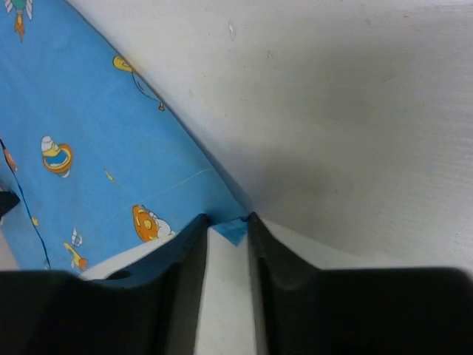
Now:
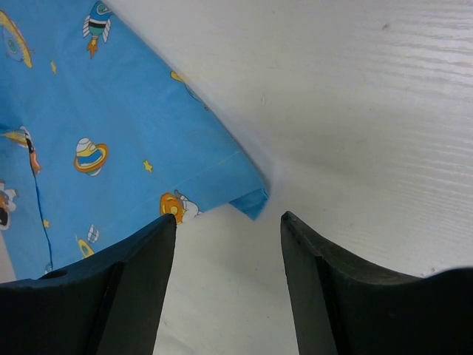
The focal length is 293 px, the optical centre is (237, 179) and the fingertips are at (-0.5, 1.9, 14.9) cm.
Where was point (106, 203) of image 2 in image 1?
[80, 205]
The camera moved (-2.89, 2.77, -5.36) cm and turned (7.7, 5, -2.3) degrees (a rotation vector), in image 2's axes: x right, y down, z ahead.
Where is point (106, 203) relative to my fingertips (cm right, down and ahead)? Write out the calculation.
Match in image 1: (80, 205)
Lens distortion: small
Corrected for the turn = (80, 205) rotated by (-7.7, -5, 2.3) degrees = (40, 241)
Shift in x = 40 - 106 = -66 px
Pixels from centre = 40 - 237 = -197 px
Depth = (focal length × move right - pixels from centre × move ahead) / shift = (293 × (-2.89) - (-197) × (-5.36)) / (-66) = (-846.77 - 1055.92) / (-66) = -1902.69 / (-66) = 28.8 cm
Right of the camera ≈ -13.1 cm
Down from the camera ≈ 2.4 cm
From the fingertips = (right, down, depth) - fingertips = (-13.1, 2.4, 28.8) - (-0.5, 1.9, 14.9) = (-12.6, 0.5, 13.9) cm
If I closed now, would that point be between the fingertips? no
